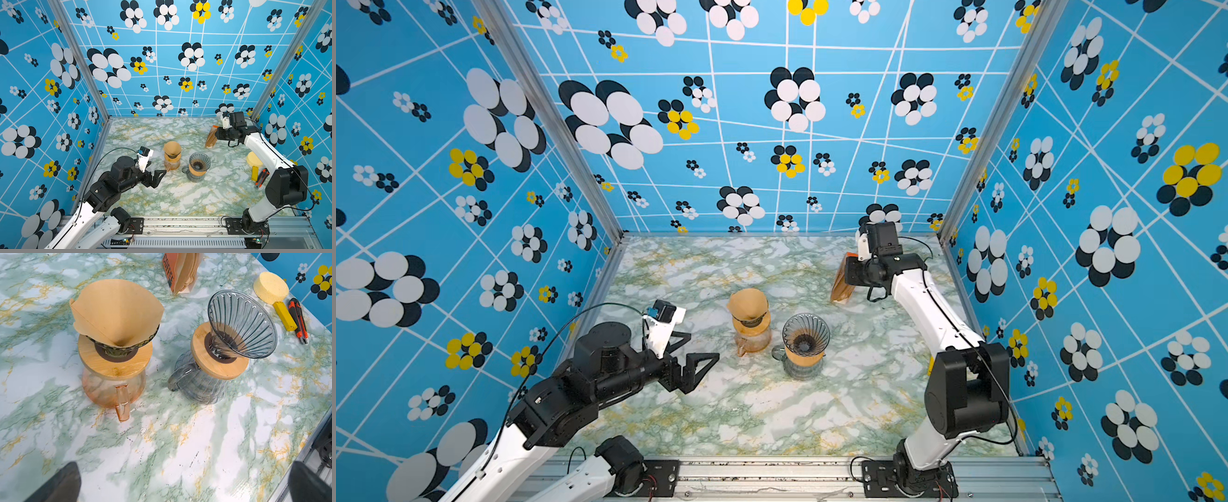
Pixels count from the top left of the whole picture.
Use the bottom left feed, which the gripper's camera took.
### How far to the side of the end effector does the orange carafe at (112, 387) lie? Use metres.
left 0.097 metres

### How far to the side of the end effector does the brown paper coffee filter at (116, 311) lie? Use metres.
left 0.086 metres

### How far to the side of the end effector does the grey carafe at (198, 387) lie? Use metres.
right 0.030 metres

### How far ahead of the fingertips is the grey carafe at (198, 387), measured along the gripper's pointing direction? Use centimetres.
23.9 centimetres

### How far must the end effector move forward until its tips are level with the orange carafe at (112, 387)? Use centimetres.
18.7 centimetres

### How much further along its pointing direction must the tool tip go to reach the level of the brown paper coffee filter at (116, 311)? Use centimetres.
21.8 centimetres

